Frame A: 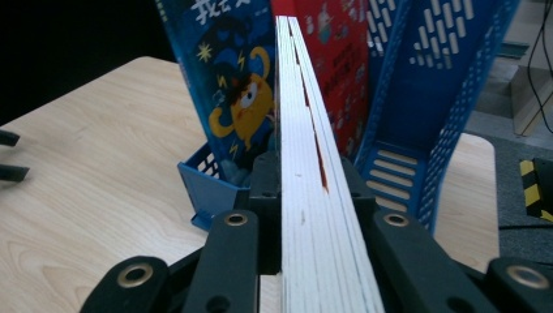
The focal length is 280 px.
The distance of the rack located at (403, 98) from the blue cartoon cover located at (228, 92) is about 246 millimeters.
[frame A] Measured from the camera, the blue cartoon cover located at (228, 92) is 301 millimeters away.
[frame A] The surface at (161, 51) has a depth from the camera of 1807 millimeters.
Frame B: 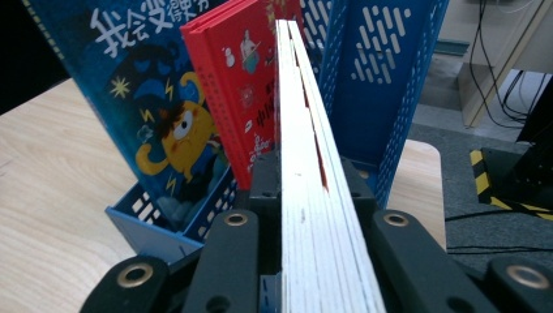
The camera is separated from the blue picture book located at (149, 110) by 264 millimeters.
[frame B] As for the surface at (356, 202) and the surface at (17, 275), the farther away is the surface at (17, 275).
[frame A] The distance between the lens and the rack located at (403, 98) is 393 millimeters.
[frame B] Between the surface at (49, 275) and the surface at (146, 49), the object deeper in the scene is the surface at (49, 275).
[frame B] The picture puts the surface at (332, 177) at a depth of 80 millimeters.
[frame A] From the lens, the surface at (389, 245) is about 62 millimeters away.
